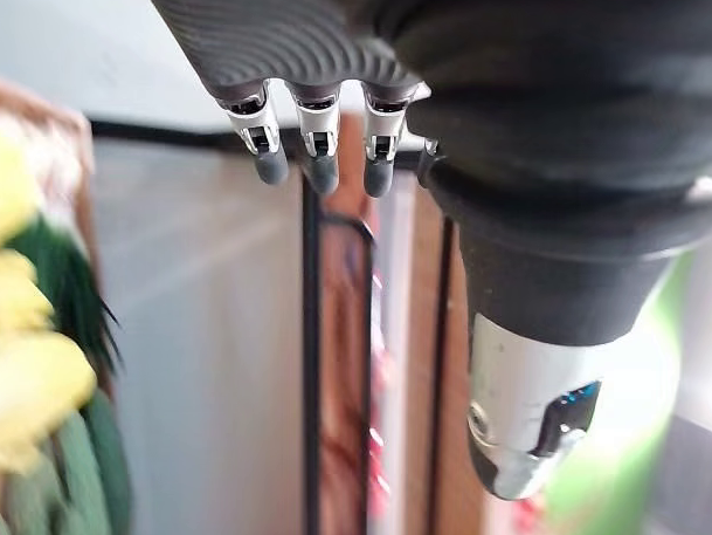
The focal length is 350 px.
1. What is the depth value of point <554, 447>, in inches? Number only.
3.5
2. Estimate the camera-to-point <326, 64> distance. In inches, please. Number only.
3.1
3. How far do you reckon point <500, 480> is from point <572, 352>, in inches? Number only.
2.0
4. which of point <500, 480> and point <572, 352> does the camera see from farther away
point <500, 480>
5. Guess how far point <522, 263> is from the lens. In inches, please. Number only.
2.7
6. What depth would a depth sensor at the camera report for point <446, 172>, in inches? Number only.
2.7
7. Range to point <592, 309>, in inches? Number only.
2.7
